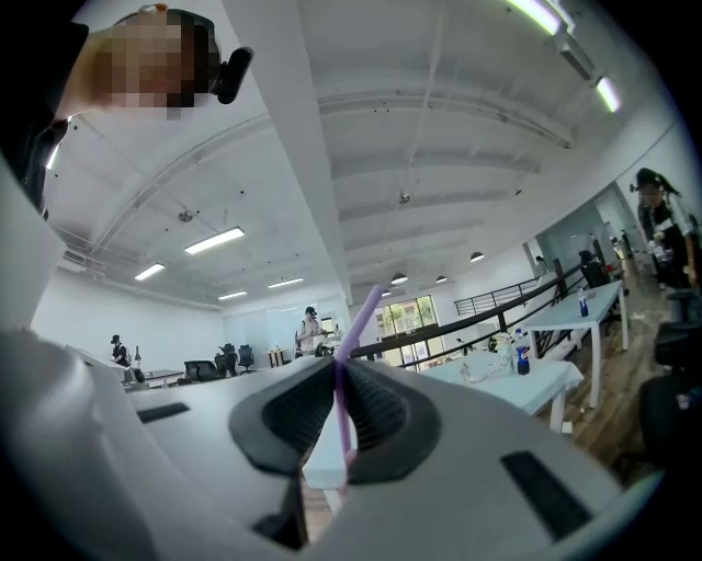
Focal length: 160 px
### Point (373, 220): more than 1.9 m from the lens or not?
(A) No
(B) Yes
(B) Yes

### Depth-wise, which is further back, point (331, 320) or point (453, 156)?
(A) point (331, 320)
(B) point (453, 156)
(A) point (331, 320)

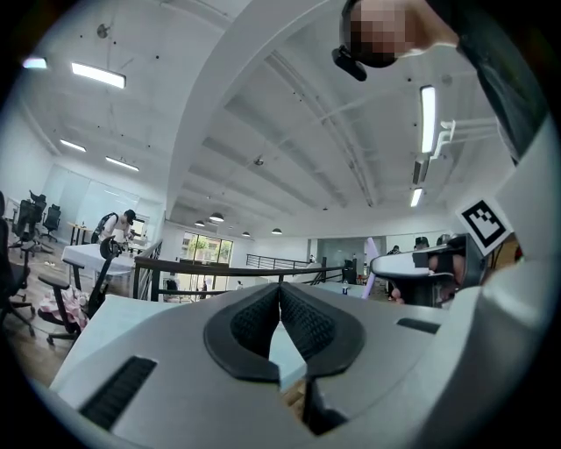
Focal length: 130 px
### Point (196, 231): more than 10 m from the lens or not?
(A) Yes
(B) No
(B) No

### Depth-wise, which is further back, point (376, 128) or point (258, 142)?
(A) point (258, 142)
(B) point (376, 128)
(A) point (258, 142)

